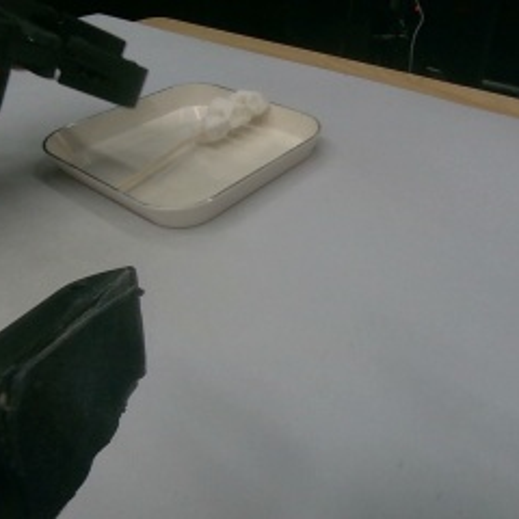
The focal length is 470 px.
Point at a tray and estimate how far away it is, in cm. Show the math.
Position in the image: (176, 178)
Edges: (95, 188), (300, 112)
Size in the image = √((300 − 95)² + (188 − 112)²) = 219 px
Physical size ≈ 15.5 cm
Distance = focal length × physical size ÷ size in the image = 470 × 15.5 ÷ 219 = 33.3 cm
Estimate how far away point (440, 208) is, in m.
0.290
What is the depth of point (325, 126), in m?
0.378
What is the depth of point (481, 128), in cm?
37.8
